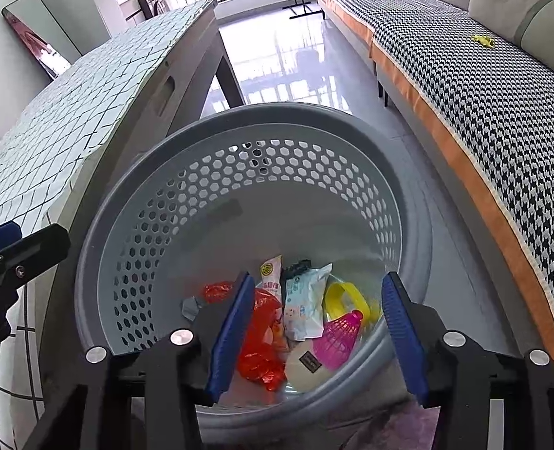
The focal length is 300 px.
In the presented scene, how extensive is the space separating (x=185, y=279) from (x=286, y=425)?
0.806 ft

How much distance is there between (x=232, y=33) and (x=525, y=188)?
126.60 inches

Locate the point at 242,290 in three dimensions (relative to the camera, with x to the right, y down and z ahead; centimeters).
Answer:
(-1.2, 2.3, 10.2)

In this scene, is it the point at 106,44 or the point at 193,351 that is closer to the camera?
the point at 193,351

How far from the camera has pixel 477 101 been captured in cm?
55.0

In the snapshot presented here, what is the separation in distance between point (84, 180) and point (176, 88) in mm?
301

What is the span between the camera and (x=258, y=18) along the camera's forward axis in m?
2.88

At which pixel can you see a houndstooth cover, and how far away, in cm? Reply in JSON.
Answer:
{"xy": [535, 133], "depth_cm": 45.7}

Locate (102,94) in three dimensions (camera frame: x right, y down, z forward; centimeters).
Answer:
(-28.5, -19.8, 38.4)

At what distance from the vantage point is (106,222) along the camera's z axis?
24.0 centimetres

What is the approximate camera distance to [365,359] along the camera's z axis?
0.12 m

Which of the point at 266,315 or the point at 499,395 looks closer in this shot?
the point at 499,395

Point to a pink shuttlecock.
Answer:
[341, 337]

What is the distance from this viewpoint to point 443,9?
1.01m

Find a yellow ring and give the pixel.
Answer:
(345, 297)

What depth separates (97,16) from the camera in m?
1.60

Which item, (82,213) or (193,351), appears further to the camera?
(82,213)

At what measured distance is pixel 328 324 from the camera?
0.35 m

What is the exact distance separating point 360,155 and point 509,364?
18.8 centimetres

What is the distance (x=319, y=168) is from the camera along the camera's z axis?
0.28 m
